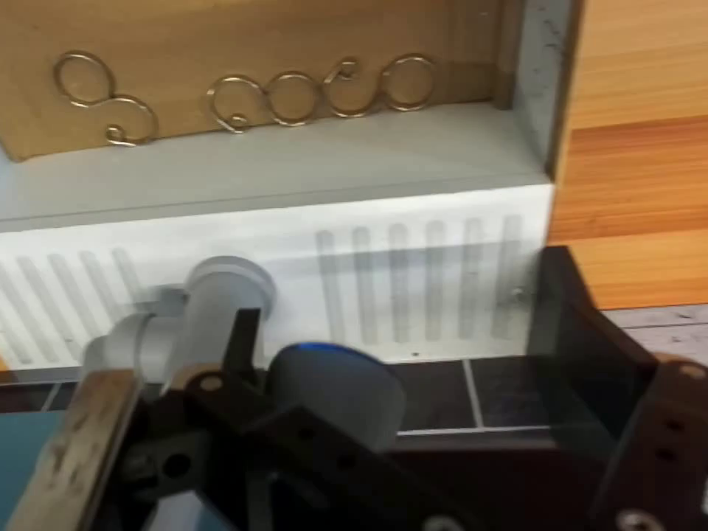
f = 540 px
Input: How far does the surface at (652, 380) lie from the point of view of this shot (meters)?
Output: about 0.122 m
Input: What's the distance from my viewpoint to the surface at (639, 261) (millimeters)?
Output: about 281 mm
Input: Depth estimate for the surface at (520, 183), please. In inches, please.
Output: about 10.2 in
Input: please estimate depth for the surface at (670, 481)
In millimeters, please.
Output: about 79 mm
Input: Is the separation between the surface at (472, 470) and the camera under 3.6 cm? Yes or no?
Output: no
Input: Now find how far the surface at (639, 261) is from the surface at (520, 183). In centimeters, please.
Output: about 7.9 cm
